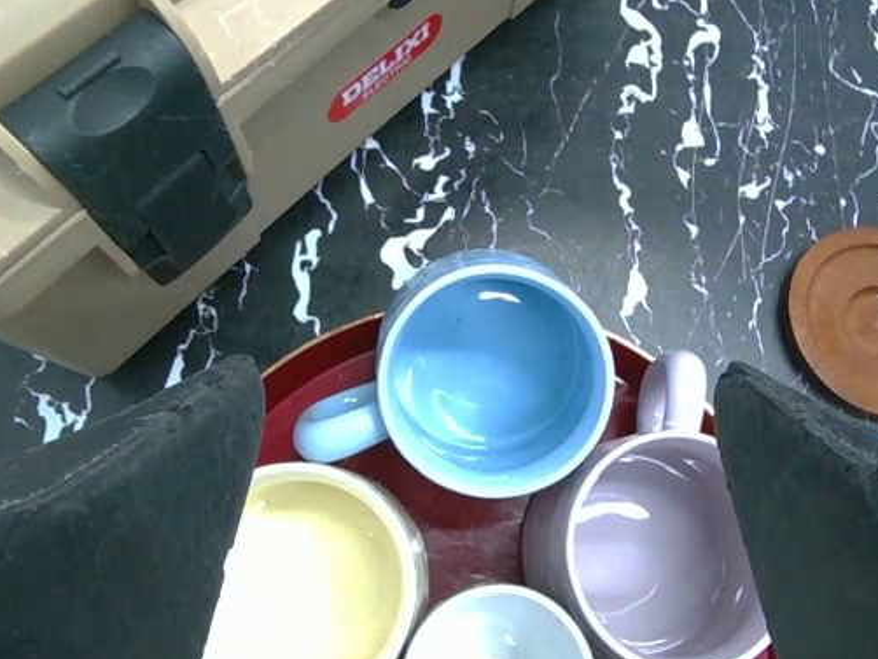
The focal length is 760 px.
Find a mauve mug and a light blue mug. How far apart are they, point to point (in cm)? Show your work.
Mauve mug: pixel (634, 546), depth ≈ 35.2 cm
Light blue mug: pixel (488, 394), depth ≈ 35.6 cm
Gap in the image plane ≈ 9.8 cm
Depth gap = 35.6 - 35.2 = 0.4 cm
Total distance = √(gap in the image plane² + depth gap²) = √(9.8² + 0.4²) = 9.8 cm
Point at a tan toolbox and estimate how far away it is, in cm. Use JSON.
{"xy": [97, 41], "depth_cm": 20.6}
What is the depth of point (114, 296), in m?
0.303
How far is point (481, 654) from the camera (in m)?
0.269
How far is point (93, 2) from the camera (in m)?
0.201
